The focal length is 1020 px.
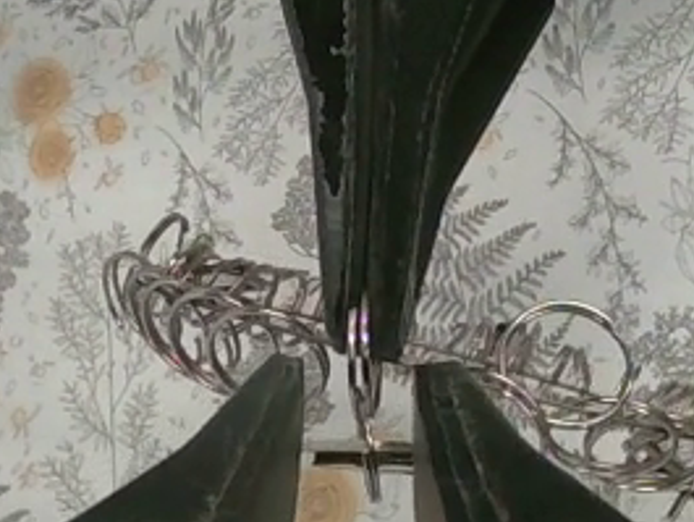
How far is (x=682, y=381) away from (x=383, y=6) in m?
0.349

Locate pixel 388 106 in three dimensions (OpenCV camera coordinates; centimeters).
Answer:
(0.6, -2.2, 14.4)

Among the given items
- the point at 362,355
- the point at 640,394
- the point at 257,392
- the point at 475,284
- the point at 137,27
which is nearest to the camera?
the point at 257,392

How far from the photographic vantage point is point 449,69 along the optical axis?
14.3cm

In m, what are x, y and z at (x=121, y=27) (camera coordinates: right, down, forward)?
(-0.128, -0.133, 0.583)

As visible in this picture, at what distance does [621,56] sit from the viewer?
0.486 meters

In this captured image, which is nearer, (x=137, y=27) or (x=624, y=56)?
(x=624, y=56)

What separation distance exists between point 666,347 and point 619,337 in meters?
0.021

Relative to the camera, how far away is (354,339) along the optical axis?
15.8 cm

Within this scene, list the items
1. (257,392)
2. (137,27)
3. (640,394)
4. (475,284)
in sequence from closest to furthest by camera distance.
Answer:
1. (257,392)
2. (640,394)
3. (475,284)
4. (137,27)

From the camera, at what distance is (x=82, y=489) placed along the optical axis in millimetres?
527

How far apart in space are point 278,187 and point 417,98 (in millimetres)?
390

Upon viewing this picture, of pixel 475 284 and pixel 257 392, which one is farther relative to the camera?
pixel 475 284

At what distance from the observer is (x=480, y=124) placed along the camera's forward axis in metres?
0.179

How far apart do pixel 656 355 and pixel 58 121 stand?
35.0cm

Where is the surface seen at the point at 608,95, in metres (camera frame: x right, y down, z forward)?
(0.125, -0.079, 0.484)

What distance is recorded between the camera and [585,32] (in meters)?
0.494

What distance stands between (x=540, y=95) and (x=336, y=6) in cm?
36.9

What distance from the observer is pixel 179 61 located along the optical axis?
0.565 metres

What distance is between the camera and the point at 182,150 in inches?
21.74

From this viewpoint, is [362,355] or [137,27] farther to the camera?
[137,27]

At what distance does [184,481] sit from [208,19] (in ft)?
1.633

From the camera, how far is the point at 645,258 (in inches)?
18.19
